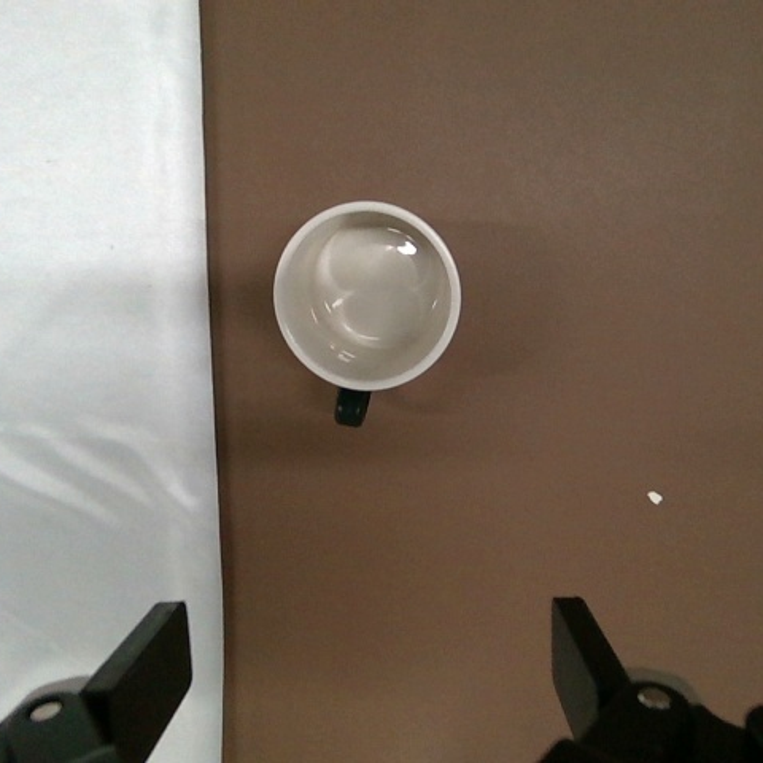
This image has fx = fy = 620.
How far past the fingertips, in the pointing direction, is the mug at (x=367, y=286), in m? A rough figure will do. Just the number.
0.24
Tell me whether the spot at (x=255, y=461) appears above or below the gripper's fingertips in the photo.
Above
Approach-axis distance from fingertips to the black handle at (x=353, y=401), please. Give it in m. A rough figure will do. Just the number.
0.20
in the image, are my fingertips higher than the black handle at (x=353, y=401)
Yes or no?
No
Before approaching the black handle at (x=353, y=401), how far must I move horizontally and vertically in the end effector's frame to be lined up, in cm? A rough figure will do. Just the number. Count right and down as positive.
(-2, -3)
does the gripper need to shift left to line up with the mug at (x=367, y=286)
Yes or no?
Yes
